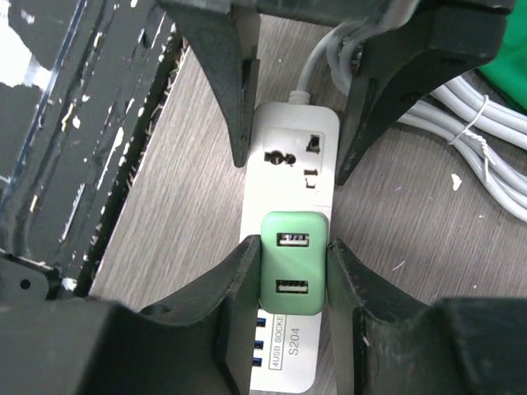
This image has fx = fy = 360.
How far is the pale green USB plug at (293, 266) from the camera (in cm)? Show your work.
Physical size ≈ 3.9 cm
Edges: (293, 314), (294, 212)
Size in pixels = sqrt((294 - 293)^2 + (314 - 212)^2) = 102 px
Depth = focal length * physical size / size in pixels = 360 * 3.9 / 102 = 13.8 cm
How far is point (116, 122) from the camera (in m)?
0.224
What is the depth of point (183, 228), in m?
0.223
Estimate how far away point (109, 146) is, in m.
0.223
